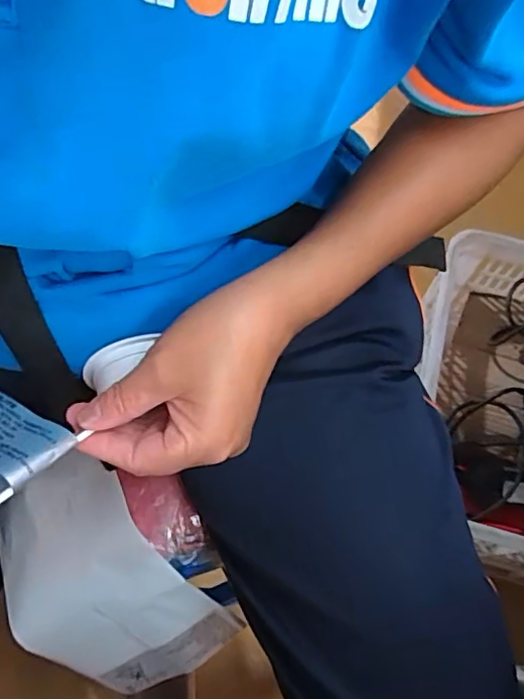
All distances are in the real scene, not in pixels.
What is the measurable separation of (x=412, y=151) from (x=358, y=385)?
0.133m

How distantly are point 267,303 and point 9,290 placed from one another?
13.1 cm

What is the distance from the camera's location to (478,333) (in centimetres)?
87.0

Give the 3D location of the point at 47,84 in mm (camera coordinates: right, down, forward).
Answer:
(-71, -88, 190)

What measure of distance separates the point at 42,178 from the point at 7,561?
1.127 feet

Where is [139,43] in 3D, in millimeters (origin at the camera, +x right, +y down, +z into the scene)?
(-38, -95, 177)

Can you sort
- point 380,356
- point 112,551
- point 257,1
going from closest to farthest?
1. point 257,1
2. point 380,356
3. point 112,551

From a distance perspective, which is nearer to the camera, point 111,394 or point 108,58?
point 108,58

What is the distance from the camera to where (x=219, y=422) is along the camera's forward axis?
0.256 meters

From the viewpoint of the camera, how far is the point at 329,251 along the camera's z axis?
276 millimetres

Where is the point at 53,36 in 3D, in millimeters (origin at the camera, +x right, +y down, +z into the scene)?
(-66, -100, 182)

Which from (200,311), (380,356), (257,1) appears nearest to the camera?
(257,1)

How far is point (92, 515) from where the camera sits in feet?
1.368

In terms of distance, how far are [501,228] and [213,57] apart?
651 millimetres

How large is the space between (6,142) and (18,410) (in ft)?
0.417

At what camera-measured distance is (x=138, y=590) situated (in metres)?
0.408

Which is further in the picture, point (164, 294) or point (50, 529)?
point (50, 529)

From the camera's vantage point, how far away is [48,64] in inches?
7.37

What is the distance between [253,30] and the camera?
0.173 m

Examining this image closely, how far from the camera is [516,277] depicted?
82.3 cm

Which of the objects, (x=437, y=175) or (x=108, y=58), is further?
(x=437, y=175)

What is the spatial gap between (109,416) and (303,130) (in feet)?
0.511

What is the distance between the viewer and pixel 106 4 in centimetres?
17.4
